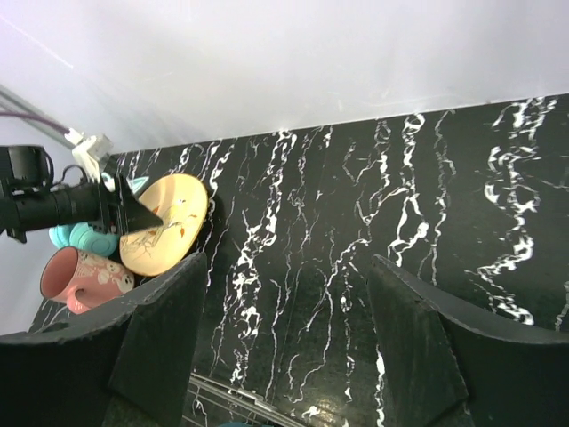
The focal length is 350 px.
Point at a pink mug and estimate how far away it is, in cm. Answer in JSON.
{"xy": [80, 279], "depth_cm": 52.8}
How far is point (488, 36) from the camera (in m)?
0.378
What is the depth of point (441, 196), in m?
0.438
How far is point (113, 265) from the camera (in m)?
0.592
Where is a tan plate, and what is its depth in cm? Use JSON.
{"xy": [176, 197], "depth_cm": 65.6}
